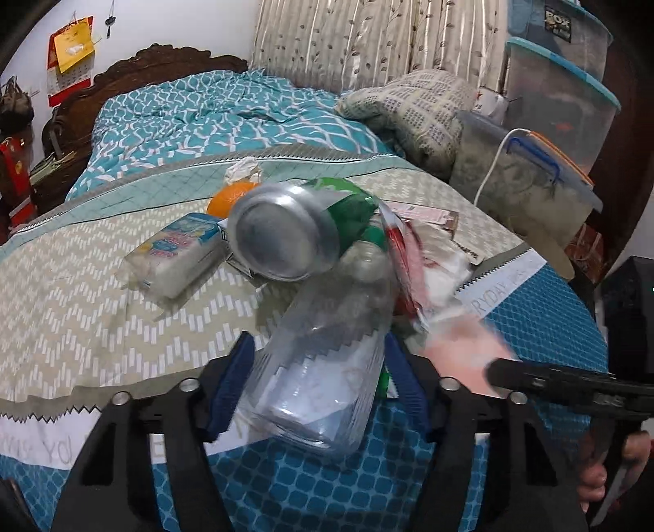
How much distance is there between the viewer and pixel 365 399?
109 mm

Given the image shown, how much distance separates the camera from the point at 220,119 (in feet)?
2.64

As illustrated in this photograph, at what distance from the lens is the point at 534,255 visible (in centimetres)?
32.5

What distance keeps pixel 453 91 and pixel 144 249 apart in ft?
3.16

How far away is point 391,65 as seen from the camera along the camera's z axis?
3.316 feet

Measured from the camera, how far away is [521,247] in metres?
0.34

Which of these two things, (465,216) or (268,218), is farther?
(465,216)

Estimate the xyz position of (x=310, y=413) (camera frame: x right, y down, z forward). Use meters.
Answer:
(-0.004, 0.063, 0.102)

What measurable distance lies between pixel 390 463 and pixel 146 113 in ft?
5.67

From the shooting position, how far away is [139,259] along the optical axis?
17.4 centimetres

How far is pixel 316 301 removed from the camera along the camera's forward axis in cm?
14.3

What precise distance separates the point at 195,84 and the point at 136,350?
6.521ft

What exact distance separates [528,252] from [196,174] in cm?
59.1

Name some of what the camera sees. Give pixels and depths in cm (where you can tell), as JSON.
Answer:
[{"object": "clear plastic bottle", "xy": [323, 368]}, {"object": "green can", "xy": [294, 233], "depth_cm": 12.6}]

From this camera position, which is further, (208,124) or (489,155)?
(208,124)

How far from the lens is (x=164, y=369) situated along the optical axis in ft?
0.48

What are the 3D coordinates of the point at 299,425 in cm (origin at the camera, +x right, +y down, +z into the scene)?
(-1.0, 6.8, 10.0)

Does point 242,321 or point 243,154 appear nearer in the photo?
point 242,321
